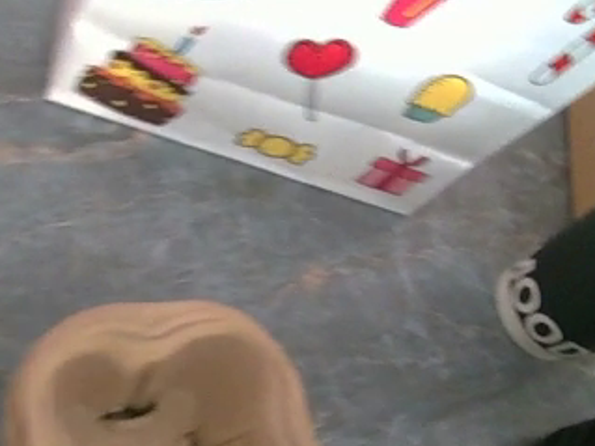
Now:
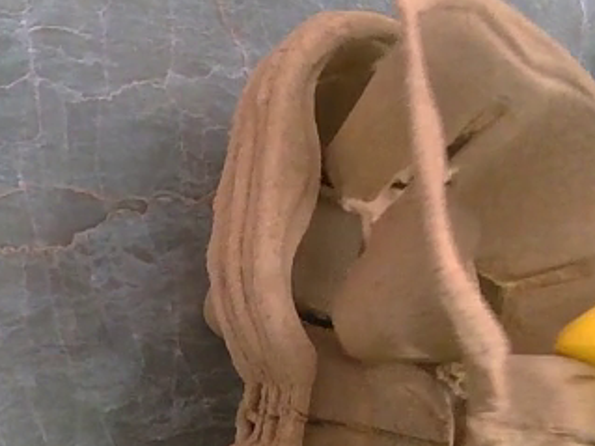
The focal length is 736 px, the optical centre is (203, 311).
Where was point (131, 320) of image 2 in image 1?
out of view
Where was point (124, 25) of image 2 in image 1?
out of view
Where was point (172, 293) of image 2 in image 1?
out of view
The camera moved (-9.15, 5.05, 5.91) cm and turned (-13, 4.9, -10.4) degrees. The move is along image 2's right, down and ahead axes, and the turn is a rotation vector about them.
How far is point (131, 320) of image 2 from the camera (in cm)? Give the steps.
In image 1: out of view, so can't triangulate
Depth ≈ 20.9 cm
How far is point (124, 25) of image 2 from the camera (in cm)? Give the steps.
In image 1: out of view, so can't triangulate
Depth ≈ 21.4 cm
